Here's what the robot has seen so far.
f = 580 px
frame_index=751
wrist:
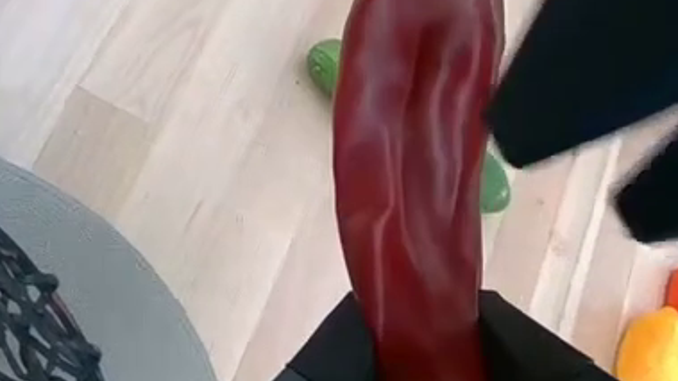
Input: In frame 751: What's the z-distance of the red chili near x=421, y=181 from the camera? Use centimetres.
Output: roughly 9.7cm
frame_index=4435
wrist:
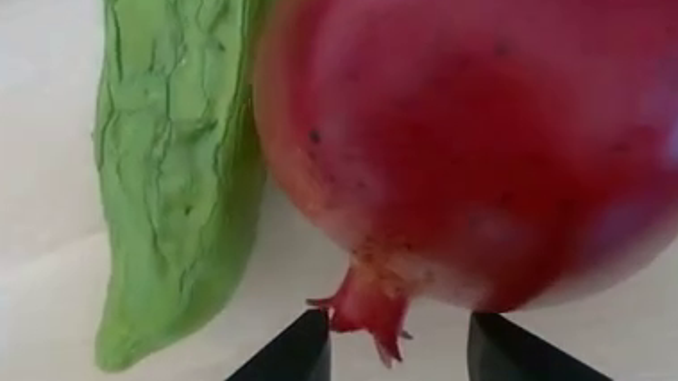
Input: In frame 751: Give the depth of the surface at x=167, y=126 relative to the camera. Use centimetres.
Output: roughly 32.8cm
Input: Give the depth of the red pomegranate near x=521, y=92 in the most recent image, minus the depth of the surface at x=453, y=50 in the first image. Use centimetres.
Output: -3.1cm
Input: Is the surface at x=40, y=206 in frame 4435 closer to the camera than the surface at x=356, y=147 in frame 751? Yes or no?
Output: no
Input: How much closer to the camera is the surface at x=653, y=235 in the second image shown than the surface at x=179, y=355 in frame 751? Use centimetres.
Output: 22.6cm
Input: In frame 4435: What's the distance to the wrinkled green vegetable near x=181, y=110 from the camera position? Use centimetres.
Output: roughly 12.3cm
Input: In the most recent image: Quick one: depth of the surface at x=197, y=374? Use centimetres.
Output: roughly 16.1cm
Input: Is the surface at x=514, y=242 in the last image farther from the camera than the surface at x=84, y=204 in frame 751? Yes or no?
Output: no
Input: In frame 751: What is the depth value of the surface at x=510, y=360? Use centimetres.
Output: roughly 7.7cm
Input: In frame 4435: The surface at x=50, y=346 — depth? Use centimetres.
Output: roughly 16.8cm
